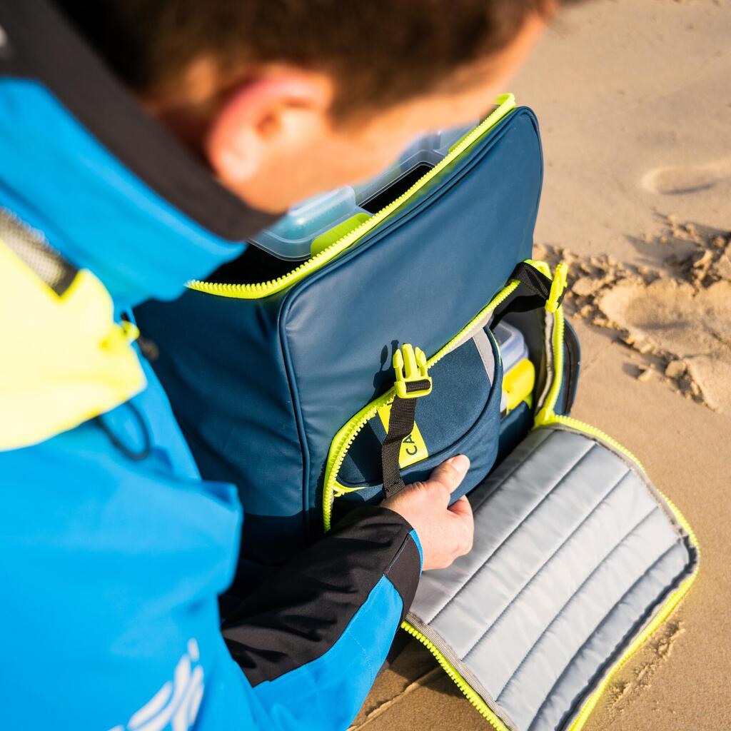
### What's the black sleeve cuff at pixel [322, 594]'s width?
0.112 m

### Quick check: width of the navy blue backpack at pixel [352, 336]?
0.310 m

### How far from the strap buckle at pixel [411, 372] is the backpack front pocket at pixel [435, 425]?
0.117 m

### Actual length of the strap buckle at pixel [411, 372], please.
0.053 m

